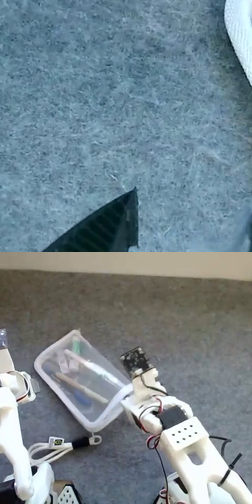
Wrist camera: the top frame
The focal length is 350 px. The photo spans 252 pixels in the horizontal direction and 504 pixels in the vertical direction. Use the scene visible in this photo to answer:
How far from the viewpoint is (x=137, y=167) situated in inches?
7.14

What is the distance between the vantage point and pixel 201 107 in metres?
0.178

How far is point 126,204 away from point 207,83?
0.083m

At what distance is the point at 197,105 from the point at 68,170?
7.5cm

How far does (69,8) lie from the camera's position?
0.184m

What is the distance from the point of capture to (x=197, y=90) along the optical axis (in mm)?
178

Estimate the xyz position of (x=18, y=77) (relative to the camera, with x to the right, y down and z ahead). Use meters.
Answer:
(-0.055, -0.025, 0.187)

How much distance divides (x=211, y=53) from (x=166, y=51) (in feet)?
0.074

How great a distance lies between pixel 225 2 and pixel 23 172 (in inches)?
5.29

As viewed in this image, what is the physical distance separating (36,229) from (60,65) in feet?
0.285

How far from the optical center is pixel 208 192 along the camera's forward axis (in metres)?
0.177

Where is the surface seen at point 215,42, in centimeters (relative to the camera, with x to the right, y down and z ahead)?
(4.5, -4.2, 17.7)

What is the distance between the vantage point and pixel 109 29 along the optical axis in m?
0.183

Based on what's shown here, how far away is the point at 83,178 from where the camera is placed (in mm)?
184

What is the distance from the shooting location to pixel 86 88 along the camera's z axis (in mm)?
184

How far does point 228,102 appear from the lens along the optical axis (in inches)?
6.96

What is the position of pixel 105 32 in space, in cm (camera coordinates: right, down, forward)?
(-1.0, -4.7, 18.3)

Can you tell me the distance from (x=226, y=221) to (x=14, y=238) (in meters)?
0.112
